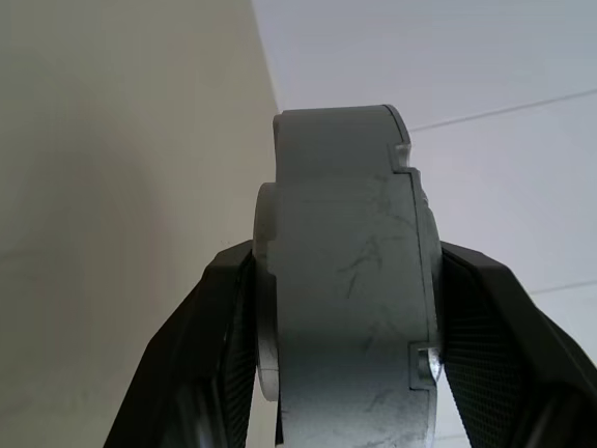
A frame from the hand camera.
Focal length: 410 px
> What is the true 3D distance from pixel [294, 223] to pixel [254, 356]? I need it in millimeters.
27 mm
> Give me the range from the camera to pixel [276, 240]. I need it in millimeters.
77 mm
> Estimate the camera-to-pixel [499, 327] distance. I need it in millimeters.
64 mm
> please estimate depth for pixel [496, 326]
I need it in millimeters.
64 mm
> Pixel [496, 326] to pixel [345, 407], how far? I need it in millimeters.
30 mm
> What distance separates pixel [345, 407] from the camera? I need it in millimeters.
73 mm
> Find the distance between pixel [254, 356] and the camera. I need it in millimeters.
80 mm
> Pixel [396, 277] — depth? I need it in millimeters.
75 mm
